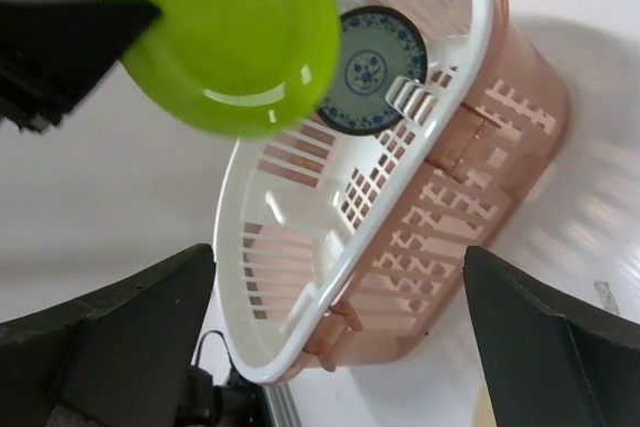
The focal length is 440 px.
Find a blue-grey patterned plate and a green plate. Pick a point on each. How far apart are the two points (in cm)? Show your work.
Blue-grey patterned plate: at (382, 48), depth ~ 51.4 cm
Green plate: at (237, 59), depth ~ 28.3 cm
Gap across the image ~ 14.0 cm
Depth gap = 51.4 - 28.3 = 23.1 cm
Straight-line distance = sqrt(gap across the image**2 + depth gap**2) = sqrt(14.0**2 + 23.1**2) = 27.0 cm
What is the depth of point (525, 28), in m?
0.46
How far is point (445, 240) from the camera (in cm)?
37.1
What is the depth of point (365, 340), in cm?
39.2
